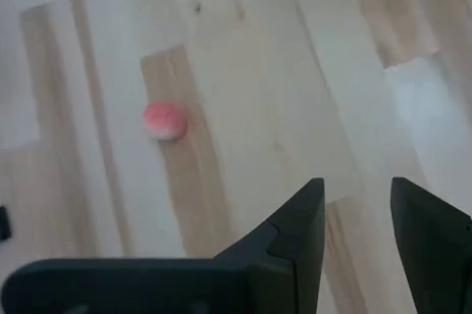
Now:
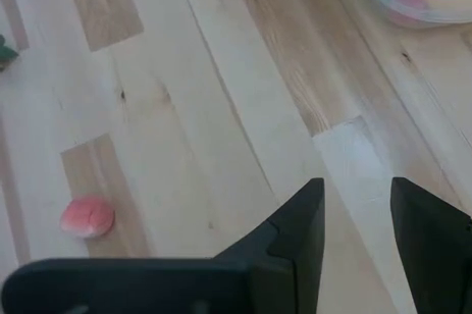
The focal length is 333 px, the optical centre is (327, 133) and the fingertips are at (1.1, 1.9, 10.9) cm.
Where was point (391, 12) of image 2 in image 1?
out of view
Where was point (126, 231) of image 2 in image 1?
[197, 141]
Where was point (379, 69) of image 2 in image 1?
[464, 4]
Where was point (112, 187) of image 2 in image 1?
[185, 96]
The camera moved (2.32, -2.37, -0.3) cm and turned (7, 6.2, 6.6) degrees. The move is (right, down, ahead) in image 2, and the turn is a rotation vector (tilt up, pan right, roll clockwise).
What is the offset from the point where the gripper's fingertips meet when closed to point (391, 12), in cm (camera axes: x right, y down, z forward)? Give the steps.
Match in image 1: out of view, so can't triangulate
Estimated depth ≈ 25.8 cm
Right of the camera ≈ 5.1 cm
Down from the camera ≈ -9.5 cm
Offset = (right, down, depth) − fingertips = (5.1, -9.5, 25.8) − (1.1, 1.9, 10.9) = (4.0, -11.4, 14.9) cm
Between the fingers? no
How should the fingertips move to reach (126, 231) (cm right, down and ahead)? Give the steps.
Match in image 1: (197, 141)
Lens distortion: small
Corrected for the turn = (197, 141) rotated by (-7, -6.2, -6.6) degrees = (156, 202)
Parallax in x = 156 − 126 = 30 px
Pixels from centre = 156 − 327 = -171 px
Depth = (focal length × move right − pixels from centre × move ahead) ÷ parallax = (333 × 2.32 − (-171) × (-0.3)) ÷ 30 = (772.56 − 51.3) ÷ 30 = 721.26 ÷ 30 = 24.0 cm
Right of the camera ≈ -14.6 cm
Down from the camera ≈ 7.2 cm
Offset = (right, down, depth) − fingertips = (-14.6, 7.2, 24.0) − (1.1, 1.9, 10.9) = (-15.7, 5.3, 13.1) cm
Between the fingers? no
